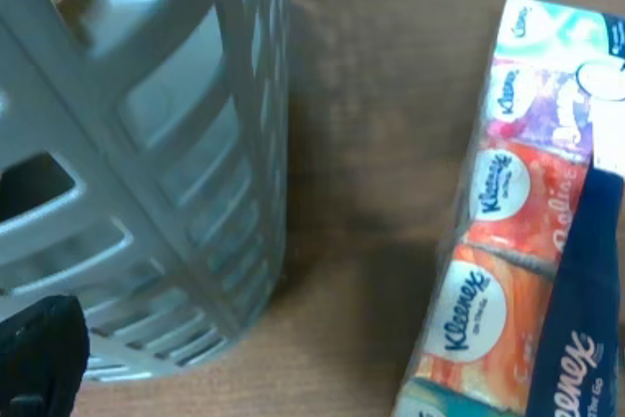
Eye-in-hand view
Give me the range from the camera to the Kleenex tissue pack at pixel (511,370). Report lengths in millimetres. Around 182 mm.
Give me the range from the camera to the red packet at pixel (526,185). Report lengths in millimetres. Around 217 mm.
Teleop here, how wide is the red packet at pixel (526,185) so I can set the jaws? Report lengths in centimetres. Roughly 4.2 cm.
